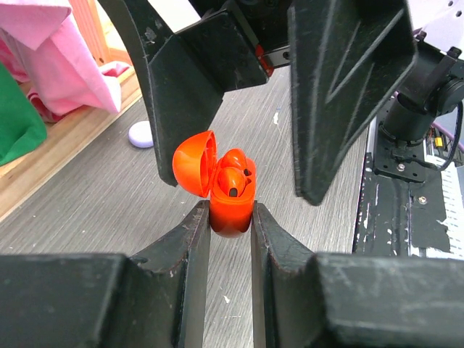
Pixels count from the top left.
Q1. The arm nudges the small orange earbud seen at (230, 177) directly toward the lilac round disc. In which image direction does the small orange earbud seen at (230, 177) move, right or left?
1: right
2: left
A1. 2

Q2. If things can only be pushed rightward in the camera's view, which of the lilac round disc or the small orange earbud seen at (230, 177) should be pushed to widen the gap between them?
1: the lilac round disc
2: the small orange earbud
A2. 2

